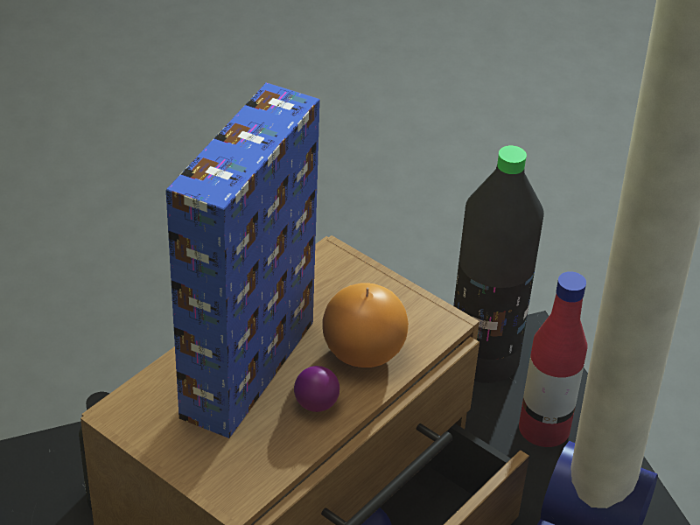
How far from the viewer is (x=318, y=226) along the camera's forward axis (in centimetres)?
317.3

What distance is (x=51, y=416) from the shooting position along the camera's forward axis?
2.725 metres

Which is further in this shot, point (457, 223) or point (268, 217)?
point (457, 223)

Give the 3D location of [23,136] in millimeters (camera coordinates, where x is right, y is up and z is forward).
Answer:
(-762, 293, 3374)

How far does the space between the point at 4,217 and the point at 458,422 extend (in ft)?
6.001

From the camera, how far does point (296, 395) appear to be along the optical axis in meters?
1.356

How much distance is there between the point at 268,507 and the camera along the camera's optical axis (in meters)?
1.291

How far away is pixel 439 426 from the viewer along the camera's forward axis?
1.490m

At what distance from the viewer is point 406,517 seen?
61.63 inches

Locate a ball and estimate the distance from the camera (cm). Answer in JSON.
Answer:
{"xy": [317, 388], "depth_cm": 134.3}

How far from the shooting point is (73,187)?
3240 millimetres

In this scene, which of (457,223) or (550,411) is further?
(457,223)

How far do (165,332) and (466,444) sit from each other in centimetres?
144.1

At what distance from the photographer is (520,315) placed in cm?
168.0

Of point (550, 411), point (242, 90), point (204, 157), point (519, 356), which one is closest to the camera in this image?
point (204, 157)

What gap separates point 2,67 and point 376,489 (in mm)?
2428

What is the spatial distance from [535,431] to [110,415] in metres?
0.529

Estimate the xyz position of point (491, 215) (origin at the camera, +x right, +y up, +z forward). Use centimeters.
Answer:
(15.5, 5.1, 158.3)
